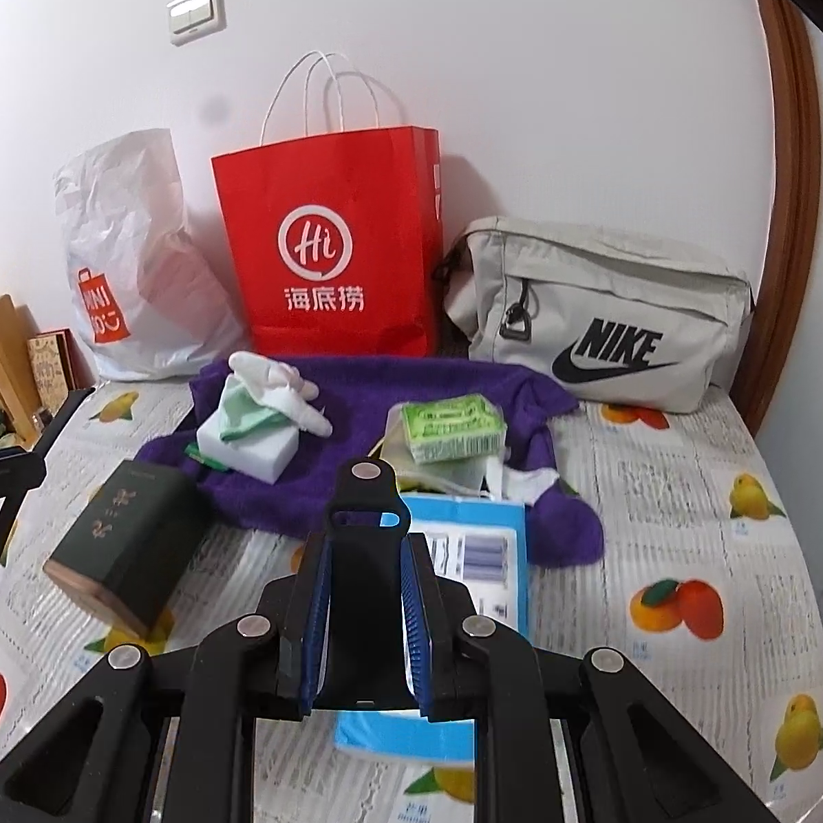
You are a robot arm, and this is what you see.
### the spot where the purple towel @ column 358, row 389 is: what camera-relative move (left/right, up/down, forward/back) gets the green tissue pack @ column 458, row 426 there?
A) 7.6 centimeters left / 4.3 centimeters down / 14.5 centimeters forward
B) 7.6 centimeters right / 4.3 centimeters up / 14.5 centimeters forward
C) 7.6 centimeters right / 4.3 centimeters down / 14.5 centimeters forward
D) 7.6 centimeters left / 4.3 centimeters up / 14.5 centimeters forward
D

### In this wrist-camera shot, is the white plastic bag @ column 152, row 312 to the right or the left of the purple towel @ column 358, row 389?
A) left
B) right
A

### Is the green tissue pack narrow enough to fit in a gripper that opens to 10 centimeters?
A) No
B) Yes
B

